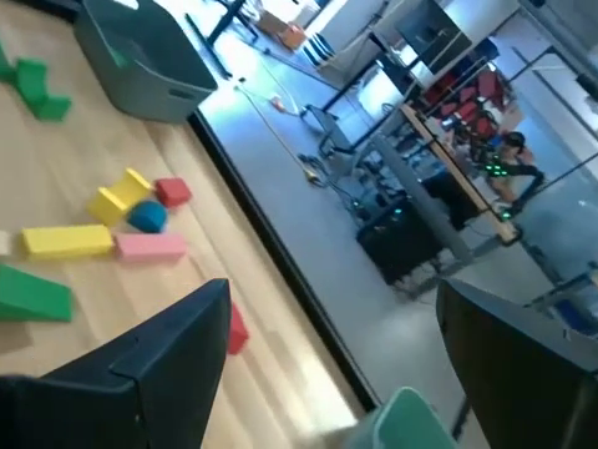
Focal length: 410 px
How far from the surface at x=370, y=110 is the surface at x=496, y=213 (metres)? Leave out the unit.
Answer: 1.54
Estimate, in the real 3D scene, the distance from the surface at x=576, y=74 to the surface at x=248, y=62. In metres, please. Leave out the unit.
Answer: 2.82
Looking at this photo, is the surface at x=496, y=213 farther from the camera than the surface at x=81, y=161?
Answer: yep
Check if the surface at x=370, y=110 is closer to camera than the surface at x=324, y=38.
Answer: yep
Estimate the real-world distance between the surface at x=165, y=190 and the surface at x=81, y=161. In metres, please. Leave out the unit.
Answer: 0.09
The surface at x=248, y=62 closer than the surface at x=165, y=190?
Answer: nope
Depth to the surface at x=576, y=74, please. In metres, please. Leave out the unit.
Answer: 3.44
